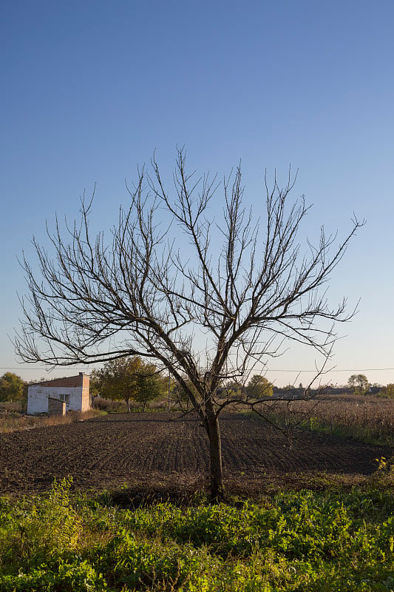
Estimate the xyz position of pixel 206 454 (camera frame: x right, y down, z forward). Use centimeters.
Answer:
(35, 572, 1734)

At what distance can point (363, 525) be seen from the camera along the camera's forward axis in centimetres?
705

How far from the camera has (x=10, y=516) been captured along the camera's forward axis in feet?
22.0

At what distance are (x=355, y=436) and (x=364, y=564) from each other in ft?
62.2

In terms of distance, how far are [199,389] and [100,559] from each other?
11.6 feet

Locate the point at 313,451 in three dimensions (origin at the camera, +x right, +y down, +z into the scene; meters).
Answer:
(4.32, 5.79, 17.89)

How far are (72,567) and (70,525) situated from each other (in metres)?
0.92

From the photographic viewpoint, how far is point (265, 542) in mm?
6066

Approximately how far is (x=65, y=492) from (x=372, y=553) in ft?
15.8

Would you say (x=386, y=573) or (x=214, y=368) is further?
(x=214, y=368)

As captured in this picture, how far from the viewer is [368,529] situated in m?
6.81

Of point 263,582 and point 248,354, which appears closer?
point 263,582

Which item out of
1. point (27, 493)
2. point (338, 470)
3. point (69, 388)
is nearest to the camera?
point (27, 493)

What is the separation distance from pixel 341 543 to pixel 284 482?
510cm

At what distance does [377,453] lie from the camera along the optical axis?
1772cm

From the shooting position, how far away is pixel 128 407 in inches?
2221

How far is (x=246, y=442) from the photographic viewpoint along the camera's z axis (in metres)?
21.2

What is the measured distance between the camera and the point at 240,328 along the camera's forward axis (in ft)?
27.4

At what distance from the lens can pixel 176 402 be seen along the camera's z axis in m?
8.12

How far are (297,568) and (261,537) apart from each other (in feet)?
3.34

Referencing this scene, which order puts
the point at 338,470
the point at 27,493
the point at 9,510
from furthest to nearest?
1. the point at 338,470
2. the point at 27,493
3. the point at 9,510

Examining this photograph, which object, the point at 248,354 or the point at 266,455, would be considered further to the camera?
the point at 266,455

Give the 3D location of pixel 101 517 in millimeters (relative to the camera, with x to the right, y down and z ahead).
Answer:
(-1307, 3035, 6594)
